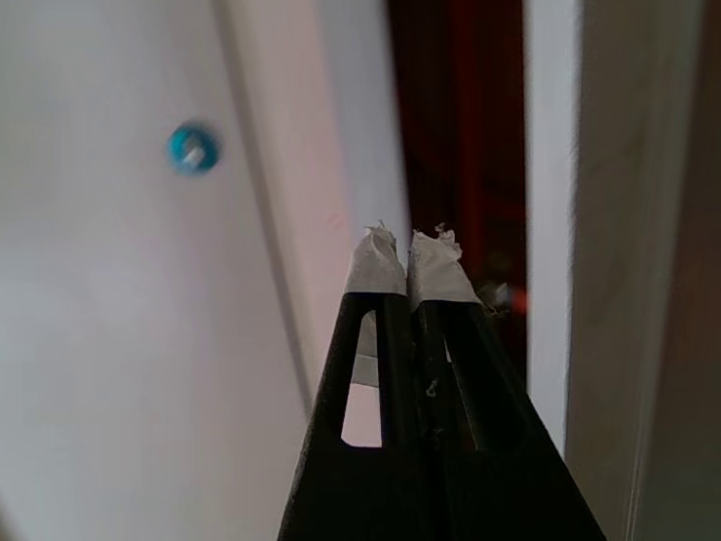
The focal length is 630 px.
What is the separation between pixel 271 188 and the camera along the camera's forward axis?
59.4cm

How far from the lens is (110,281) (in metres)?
0.661

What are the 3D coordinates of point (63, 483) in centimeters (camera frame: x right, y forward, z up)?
(-38.6, 79.8, -27.7)

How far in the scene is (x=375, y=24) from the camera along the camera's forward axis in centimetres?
33.3

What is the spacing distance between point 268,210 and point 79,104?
20.2cm

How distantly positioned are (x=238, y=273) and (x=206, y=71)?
0.201 m

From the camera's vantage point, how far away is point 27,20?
1.825 feet

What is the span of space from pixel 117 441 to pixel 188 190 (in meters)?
0.346

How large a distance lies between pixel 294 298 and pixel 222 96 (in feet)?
0.672

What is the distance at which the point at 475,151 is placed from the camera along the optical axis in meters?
0.513

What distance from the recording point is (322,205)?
58.4 centimetres

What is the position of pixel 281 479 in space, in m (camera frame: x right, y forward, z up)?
(-0.100, 0.775, -0.260)

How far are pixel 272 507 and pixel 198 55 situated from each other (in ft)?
1.805

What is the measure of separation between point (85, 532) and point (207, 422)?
28.3cm

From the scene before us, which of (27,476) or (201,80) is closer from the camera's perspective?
(201,80)

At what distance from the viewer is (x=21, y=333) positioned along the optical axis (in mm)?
694

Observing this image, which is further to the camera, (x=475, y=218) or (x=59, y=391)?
(x=59, y=391)

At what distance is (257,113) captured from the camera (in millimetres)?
566

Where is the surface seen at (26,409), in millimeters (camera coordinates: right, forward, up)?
(-404, 744, -169)

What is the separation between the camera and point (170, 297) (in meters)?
0.664
